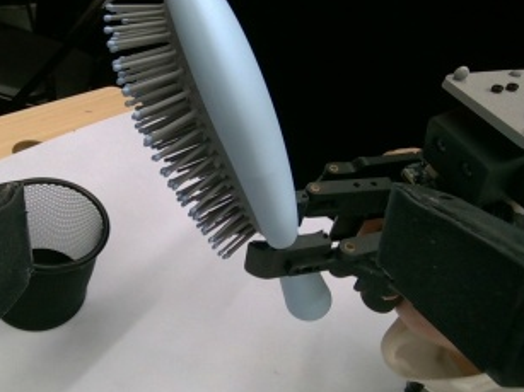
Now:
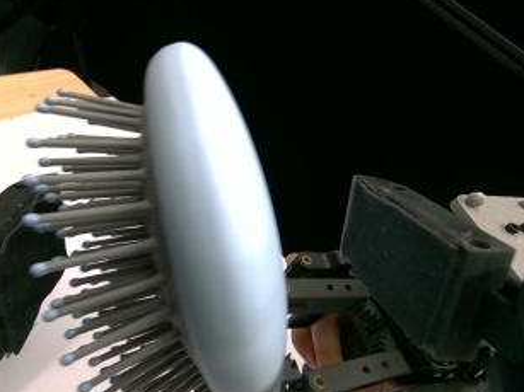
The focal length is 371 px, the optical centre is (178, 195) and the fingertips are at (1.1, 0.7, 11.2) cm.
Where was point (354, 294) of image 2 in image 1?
[380, 187]
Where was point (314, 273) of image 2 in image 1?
[341, 176]
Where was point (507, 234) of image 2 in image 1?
[493, 94]
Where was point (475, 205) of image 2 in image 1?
[461, 78]
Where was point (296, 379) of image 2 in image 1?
[329, 251]
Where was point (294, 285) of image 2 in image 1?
[323, 185]
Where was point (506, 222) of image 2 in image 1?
[490, 85]
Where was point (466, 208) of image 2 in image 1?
[455, 83]
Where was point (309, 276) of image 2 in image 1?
[336, 179]
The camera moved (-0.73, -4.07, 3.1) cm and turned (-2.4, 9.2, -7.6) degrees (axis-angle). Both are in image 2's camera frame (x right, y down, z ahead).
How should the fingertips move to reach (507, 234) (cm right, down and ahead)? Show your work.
Same point in image 1: (493, 94)
Lens distortion: small
With the camera's turn undone = (493, 94) rotated by (2.4, -9.2, 7.6) degrees = (414, 124)
Parallax in y = 124 − 234 = -110 px
Pixels from centre = 124 − 195 = -71 px
Depth = (focal length × move down − pixels from centre × move ahead) / parallax = (371 × (-4.07) − (-71) × 3.1) / (-110) = (-1509.97 − (-220.1)) / (-110) = -1289.87 / (-110) = 11.7 cm
Right of the camera = (x − centre x) × depth / focal length = (507 − 178) × 11.7 / 371 = 10.4 cm
Down from the camera = (y − centre y) × depth / focal length = (234 − 195) × 11.7 / 371 = 1.2 cm
Offset = (right, down, depth) − fingertips = (10.4, 1.2, 11.7) − (1.1, 0.7, 11.2) = (9.3, 0.5, 0.5) cm
Between the fingers? no
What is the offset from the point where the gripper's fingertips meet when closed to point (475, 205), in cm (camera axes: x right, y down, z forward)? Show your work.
Same point in image 1: (461, 78)
Lens distortion: small
With the camera's turn undone = (461, 78) rotated by (2.4, -9.2, 7.6) degrees = (391, 105)
Parallax in y = 105 − 205 = -100 px
Pixels from centre = 105 − 195 = -90 px
Depth = (focal length × move down − pixels from centre × move ahead) / parallax = (371 × (-4.07) − (-90) × 3.1) / (-100) = (-1509.97 − (-279)) / (-100) = -1230.97 / (-100) = 12.3 cm
Right of the camera ≈ 10.0 cm
Down from the camera ≈ 0.3 cm
Offset = (right, down, depth) − fingertips = (10.0, 0.3, 12.3) − (1.1, 0.7, 11.2) = (8.9, -0.4, 1.1) cm
Between the fingers? no
